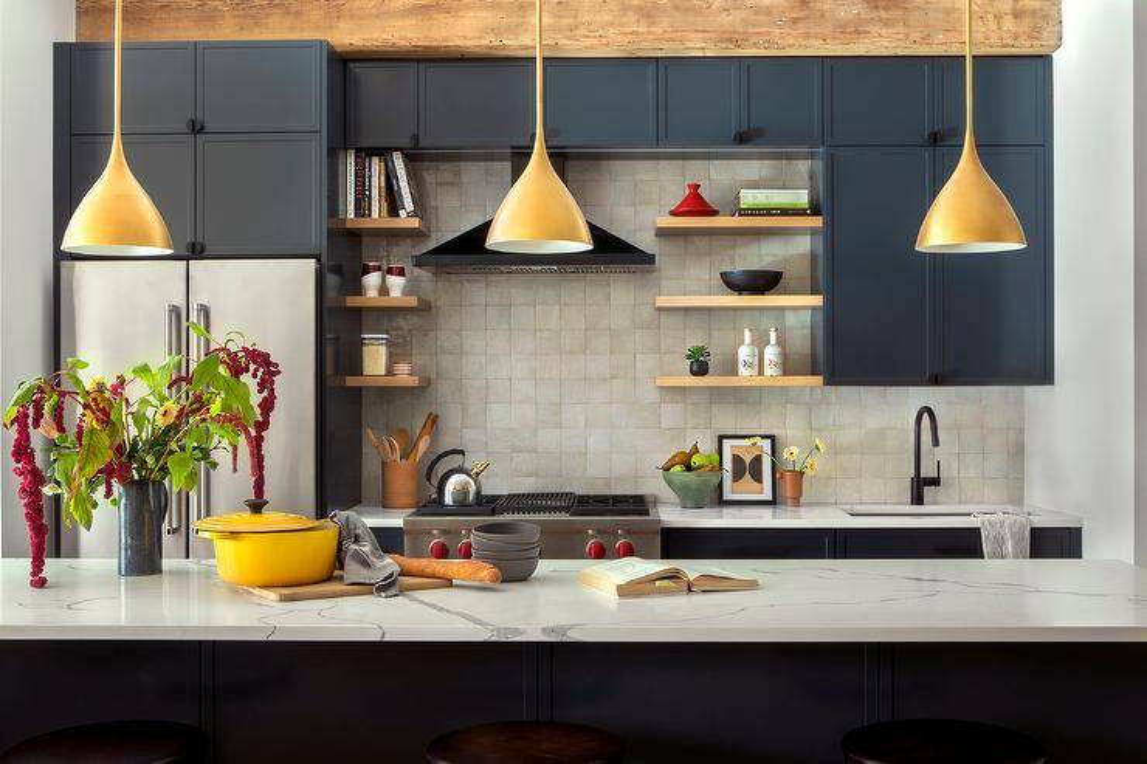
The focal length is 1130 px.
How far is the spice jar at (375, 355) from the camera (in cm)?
489.1
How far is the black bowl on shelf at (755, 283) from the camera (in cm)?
484.8
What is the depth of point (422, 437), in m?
5.020
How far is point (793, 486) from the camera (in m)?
4.930
